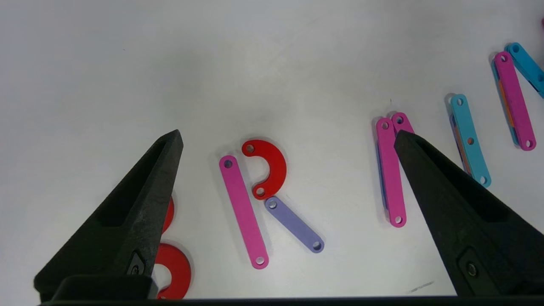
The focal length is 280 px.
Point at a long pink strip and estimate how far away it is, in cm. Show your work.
Location: (384, 126)
Opposite edges: (383, 117), (398, 227)
Size in the image = √((398 − 383)² + (227 − 117)²) = 111 px
True size ≈ 13.0 cm
Distance = focal length × true size ÷ size in the image = 280 × 13.0 ÷ 111 = 32.8 cm
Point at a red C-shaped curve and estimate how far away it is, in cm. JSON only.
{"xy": [256, 148], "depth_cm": 31.4}
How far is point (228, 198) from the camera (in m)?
0.313
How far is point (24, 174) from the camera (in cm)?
29.3
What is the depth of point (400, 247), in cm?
33.2
